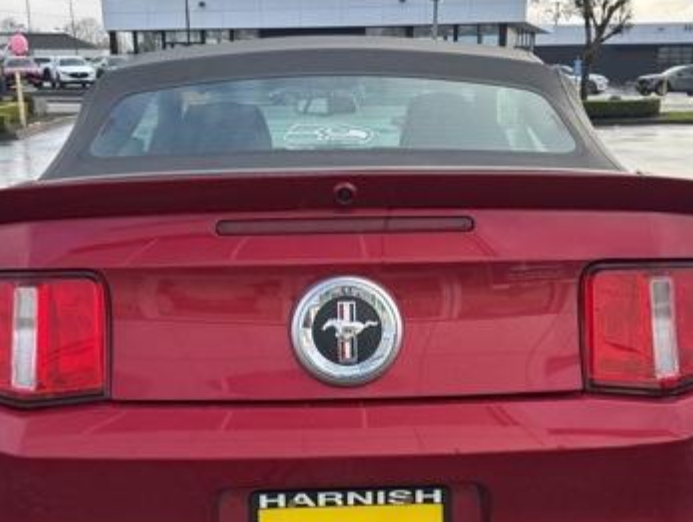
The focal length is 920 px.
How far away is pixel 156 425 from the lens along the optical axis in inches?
69.9

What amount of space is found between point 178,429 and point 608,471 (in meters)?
0.84

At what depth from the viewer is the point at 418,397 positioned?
1.80 meters

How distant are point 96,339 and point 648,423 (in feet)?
3.62

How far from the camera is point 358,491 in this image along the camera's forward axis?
5.79 feet

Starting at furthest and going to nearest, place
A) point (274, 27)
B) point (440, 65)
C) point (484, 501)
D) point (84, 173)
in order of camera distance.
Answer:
1. point (274, 27)
2. point (440, 65)
3. point (84, 173)
4. point (484, 501)

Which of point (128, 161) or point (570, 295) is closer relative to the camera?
point (570, 295)

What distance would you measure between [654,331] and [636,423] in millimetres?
195

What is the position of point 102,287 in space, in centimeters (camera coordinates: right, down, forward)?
(-48, 5, 184)

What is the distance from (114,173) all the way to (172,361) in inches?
46.2

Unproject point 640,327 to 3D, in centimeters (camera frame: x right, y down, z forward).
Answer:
(59, 13, 186)

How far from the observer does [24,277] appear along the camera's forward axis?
187 centimetres

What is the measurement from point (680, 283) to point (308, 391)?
0.80 metres

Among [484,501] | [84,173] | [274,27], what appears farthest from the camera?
[274,27]

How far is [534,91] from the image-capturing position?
10.9 ft

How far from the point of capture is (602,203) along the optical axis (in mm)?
1887

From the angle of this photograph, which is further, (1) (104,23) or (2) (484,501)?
(1) (104,23)

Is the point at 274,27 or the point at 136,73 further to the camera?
the point at 274,27

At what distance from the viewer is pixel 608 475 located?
1773mm

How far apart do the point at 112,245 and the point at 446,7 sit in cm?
5982

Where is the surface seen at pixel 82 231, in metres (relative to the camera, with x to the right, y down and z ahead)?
(-0.53, -0.06, 1.86)

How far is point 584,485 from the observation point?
5.82ft

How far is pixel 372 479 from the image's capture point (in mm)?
1751
